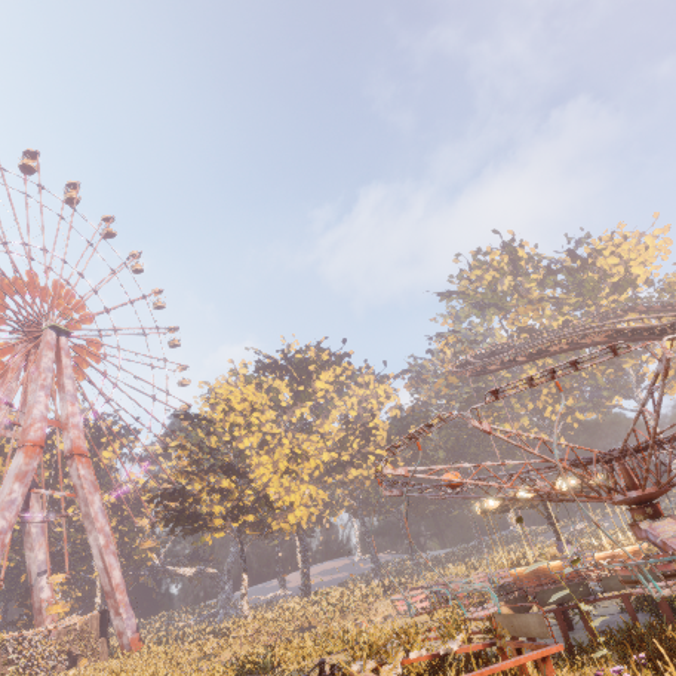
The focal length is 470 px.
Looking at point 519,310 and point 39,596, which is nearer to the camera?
point 39,596

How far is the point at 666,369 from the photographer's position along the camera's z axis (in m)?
6.35

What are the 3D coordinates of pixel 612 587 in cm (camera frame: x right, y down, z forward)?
(659, 603, 1209)

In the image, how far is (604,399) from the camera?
70.6 meters

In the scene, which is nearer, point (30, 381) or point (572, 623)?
point (572, 623)

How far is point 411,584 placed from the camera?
145ft

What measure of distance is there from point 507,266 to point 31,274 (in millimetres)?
62055

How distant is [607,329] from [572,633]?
17683 mm

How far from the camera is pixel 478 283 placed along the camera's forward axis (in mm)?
72278

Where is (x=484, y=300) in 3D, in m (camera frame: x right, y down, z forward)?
(20.74, -5.51, 70.07)

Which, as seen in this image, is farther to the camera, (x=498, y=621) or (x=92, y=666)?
(x=92, y=666)

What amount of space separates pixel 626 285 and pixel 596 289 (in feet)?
12.0

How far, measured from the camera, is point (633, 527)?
32.7 ft

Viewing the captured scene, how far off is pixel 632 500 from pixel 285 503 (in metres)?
32.1

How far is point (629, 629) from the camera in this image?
9.46 metres

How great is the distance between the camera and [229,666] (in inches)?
713

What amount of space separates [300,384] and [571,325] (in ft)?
113

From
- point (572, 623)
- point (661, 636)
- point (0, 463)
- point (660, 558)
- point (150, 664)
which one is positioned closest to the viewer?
point (660, 558)

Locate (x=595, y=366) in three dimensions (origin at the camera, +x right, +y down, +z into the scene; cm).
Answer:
(3008, 336, 5851)

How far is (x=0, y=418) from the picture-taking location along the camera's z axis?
34872 mm

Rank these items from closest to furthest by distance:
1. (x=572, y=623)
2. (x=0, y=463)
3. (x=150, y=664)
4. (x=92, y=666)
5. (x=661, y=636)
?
1. (x=661, y=636)
2. (x=572, y=623)
3. (x=150, y=664)
4. (x=92, y=666)
5. (x=0, y=463)

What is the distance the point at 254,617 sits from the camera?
37.0m

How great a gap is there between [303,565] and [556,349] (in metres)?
36.3
